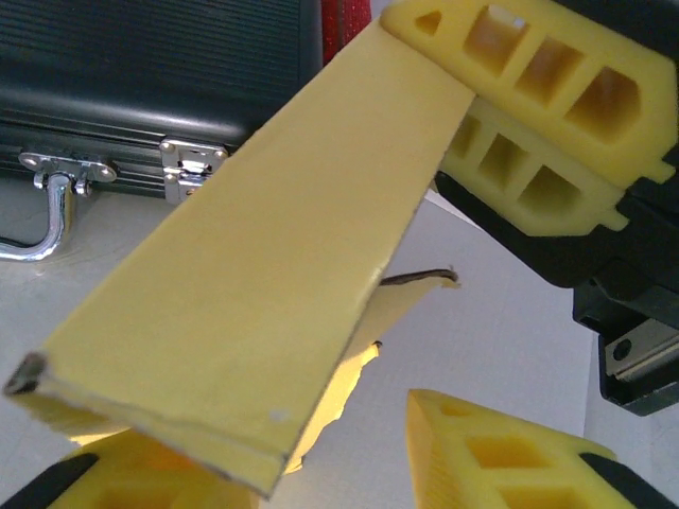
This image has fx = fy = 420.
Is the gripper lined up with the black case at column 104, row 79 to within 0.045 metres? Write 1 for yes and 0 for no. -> 0
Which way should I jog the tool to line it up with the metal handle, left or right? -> Left
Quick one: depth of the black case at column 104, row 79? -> 0.152 metres
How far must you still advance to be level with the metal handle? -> 0.092 metres
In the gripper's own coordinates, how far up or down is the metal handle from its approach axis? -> Up: 0.026 metres
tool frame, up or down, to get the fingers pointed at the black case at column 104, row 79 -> Up
